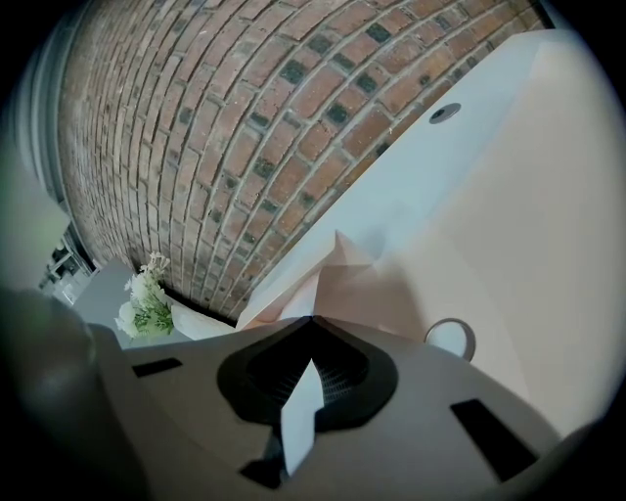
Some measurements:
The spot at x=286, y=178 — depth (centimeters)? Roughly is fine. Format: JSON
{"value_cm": 31}
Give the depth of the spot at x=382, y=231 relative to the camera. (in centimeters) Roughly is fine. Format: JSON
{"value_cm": 15}
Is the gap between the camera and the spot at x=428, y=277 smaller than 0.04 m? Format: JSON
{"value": false}
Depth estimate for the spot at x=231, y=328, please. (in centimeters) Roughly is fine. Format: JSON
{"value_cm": 33}
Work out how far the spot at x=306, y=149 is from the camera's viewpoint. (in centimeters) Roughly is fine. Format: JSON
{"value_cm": 27}
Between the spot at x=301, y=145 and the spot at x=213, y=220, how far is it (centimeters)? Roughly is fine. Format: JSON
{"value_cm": 32}
